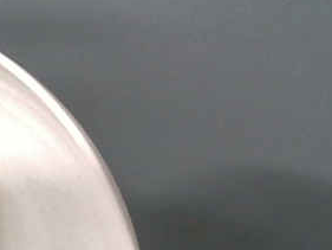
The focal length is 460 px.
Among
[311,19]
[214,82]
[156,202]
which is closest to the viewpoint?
[311,19]

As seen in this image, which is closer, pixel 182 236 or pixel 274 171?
pixel 274 171

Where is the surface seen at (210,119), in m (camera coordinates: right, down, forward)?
(0.037, -0.004, 0.381)

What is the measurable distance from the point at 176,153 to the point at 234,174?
0.173ft

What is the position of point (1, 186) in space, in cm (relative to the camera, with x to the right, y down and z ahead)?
(-6.3, 2.4, 17.5)

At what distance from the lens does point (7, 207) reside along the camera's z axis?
176mm

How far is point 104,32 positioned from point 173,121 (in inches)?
3.92

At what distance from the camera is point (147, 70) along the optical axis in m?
0.397

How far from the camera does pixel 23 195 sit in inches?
6.81

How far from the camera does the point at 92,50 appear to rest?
41.2cm

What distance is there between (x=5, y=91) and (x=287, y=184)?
0.854 ft

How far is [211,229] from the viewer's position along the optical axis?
39.0cm

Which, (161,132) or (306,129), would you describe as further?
(161,132)

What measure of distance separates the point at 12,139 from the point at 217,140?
235mm

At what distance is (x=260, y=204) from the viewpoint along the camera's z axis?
0.374 meters

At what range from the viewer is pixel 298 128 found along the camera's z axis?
35.9 cm

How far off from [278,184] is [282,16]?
131 mm

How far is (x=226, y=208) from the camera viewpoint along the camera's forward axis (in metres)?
0.384

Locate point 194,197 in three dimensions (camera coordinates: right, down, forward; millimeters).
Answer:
(24, 62, 392)

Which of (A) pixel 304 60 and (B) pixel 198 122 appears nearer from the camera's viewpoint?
(A) pixel 304 60

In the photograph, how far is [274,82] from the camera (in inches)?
14.24

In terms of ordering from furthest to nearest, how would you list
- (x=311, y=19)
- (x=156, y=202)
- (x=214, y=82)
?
(x=156, y=202) → (x=214, y=82) → (x=311, y=19)

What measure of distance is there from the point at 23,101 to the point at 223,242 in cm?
26.8
